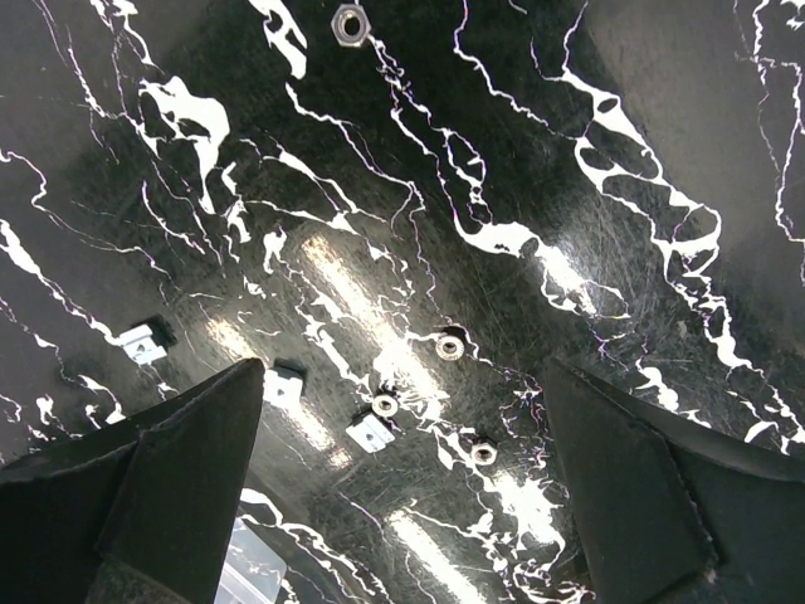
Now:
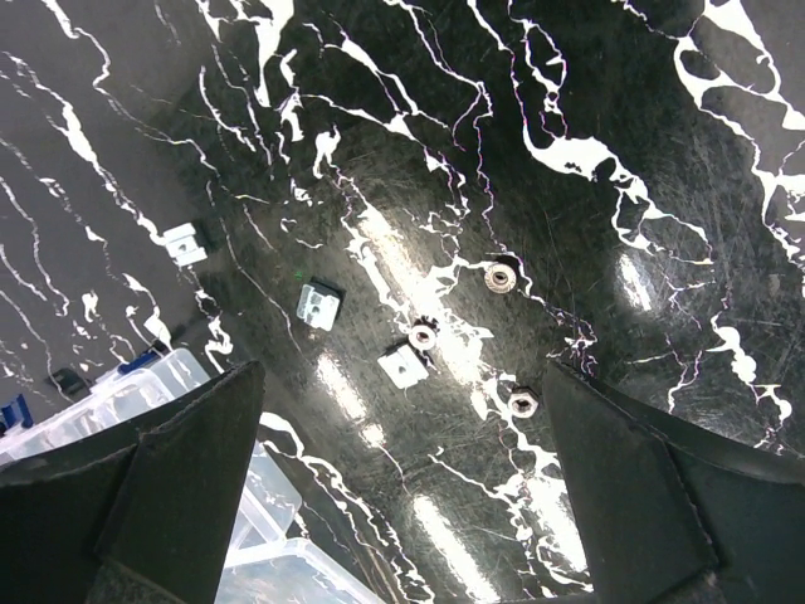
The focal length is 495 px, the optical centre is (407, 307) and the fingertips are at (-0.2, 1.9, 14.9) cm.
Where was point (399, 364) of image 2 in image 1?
[366, 432]
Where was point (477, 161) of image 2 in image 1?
[416, 249]
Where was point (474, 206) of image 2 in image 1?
[419, 287]
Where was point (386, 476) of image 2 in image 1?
[366, 531]
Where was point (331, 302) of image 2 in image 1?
[294, 383]
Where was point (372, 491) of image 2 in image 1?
[354, 547]
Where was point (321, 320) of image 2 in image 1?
[286, 400]
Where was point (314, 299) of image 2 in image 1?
[277, 383]
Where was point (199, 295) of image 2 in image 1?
[161, 387]
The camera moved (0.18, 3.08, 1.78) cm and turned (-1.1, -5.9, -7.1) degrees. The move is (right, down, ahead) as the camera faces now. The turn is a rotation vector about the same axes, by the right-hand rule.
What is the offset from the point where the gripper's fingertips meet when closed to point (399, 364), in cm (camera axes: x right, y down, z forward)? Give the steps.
In image 1: (366, 432)
Lens distortion: small
Without the rotation = (366, 432) rotated by (1.1, 5.9, 7.1) degrees = (403, 419)
Parallax in y = 419 - 364 = 55 px
Pixels from centre = 419 - 307 = 112 px
Depth = (focal length × move down - pixels from centre × move ahead) / parallax = (495 × 3.08 - 112 × 1.78) / 55 = (1524.6 - 199.36) / 55 = 1325.24 / 55 = 24.1 cm
Right of the camera = (x - centre x) × depth / focal length = (399 - 407) × 24.1 / 495 = -0.4 cm
Down from the camera = (y - centre y) × depth / focal length = (364 - 307) × 24.1 / 495 = 2.8 cm
From the fingertips = (right, down, depth) - fingertips = (-0.4, 2.8, 24.1) - (-0.2, 1.9, 14.9) = (-0.2, 0.9, 9.2) cm
If I closed now, would that point be between the fingertips? no
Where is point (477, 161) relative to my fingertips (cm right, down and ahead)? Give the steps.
In image 1: (416, 249)
Lens distortion: small
Without the rotation = (416, 249) rotated by (1.1, 5.9, 7.1) degrees = (475, 244)
Parallax in y = 244 - 161 = 83 px
Pixels from centre = 244 - 307 = -63 px
Depth = (focal length × move down - pixels from centre × move ahead) / parallax = (495 × 3.08 - (-63) × 1.78) / 83 = (1524.6 - (-112.14)) / 83 = 1636.74 / 83 = 19.7 cm
Right of the camera = (x - centre x) × depth / focal length = (477 - 407) × 19.7 / 495 = 2.8 cm
Down from the camera = (y - centre y) × depth / focal length = (161 - 307) × 19.7 / 495 = -5.8 cm
From the fingertips = (right, down, depth) - fingertips = (2.8, -5.8, 19.7) - (-0.2, 1.9, 14.9) = (3.0, -7.7, 4.8) cm
If I closed now, would that point be between the fingertips? no
